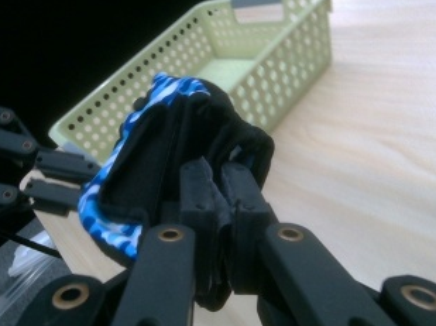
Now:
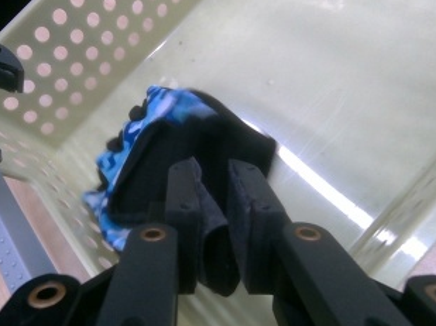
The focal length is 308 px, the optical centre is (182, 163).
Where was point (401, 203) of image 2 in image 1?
hidden
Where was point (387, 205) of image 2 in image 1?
hidden
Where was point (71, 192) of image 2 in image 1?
hidden
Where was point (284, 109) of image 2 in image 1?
hidden
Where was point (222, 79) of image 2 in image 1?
hidden
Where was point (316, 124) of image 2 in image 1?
hidden
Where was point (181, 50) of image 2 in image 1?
hidden
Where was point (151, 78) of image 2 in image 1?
hidden
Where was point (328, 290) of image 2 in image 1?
on the gripper
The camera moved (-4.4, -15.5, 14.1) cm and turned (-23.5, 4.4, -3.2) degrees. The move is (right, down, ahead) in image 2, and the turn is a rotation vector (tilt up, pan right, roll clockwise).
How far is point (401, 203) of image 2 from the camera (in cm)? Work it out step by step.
Match in image 1: hidden, so can't triangulate
Depth by eye: about 14.3 cm
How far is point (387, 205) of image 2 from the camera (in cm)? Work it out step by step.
Match in image 1: hidden, so can't triangulate
Depth by eye: about 14.7 cm
